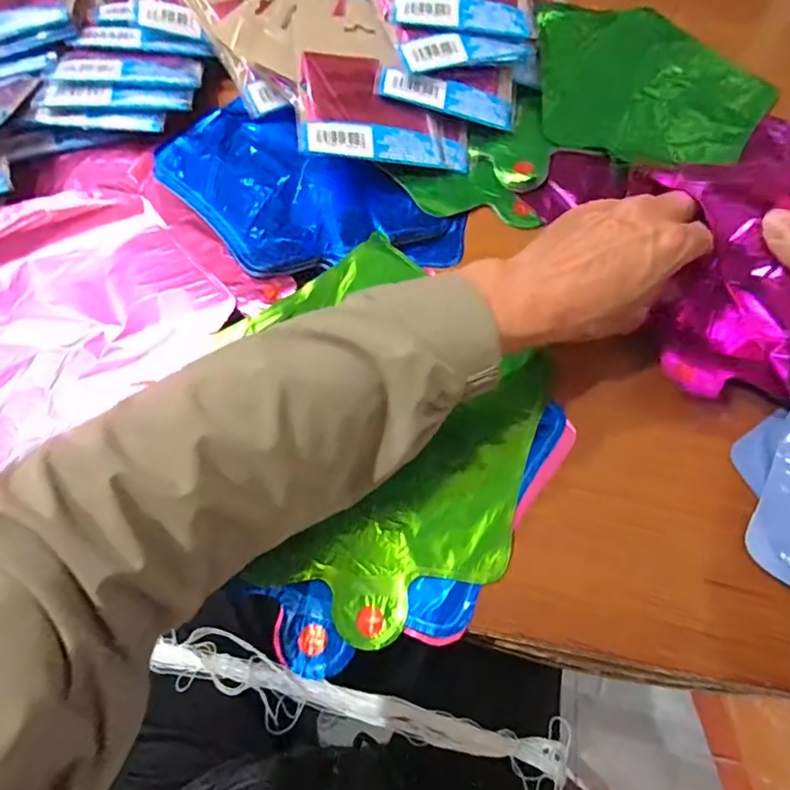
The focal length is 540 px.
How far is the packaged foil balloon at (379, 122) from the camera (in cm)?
44.5
